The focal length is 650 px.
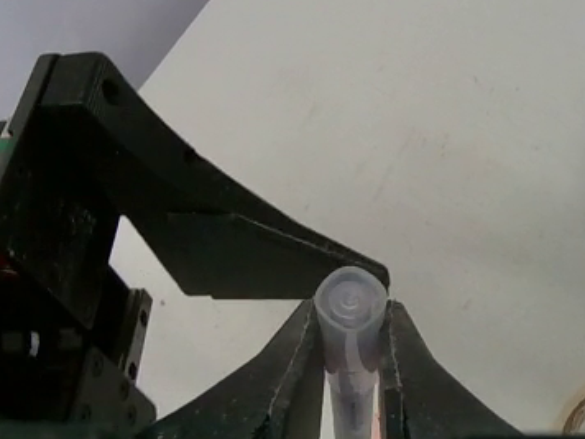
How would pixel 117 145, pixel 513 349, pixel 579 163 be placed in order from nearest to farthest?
pixel 117 145, pixel 513 349, pixel 579 163

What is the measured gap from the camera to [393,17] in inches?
22.17

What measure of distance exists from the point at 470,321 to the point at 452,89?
0.189 metres

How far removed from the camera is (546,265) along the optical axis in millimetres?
380

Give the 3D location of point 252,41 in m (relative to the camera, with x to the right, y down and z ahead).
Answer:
(-0.039, -0.179, 0.669)

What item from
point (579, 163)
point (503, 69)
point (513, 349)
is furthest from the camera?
point (503, 69)

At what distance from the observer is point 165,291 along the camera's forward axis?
1.881 feet

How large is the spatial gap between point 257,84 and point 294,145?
10.2 centimetres

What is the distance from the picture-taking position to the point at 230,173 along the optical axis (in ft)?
1.948

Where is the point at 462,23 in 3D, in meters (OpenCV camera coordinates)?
(0.138, -0.158, 0.513)

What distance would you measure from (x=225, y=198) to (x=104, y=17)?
61.5 centimetres

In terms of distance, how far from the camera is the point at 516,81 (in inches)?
17.92

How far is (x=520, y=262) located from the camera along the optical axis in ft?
1.283

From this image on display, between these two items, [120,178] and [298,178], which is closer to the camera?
[120,178]

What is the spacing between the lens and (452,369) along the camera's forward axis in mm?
386

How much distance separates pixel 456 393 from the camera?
0.088 m

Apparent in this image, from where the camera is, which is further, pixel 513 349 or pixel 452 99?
pixel 452 99

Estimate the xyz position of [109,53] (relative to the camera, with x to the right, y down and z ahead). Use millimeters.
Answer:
(-204, -187, 768)

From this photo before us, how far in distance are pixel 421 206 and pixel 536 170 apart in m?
0.085

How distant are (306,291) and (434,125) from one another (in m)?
0.290

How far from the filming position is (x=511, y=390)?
0.358m

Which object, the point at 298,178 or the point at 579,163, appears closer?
the point at 579,163

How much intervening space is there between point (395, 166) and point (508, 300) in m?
0.146
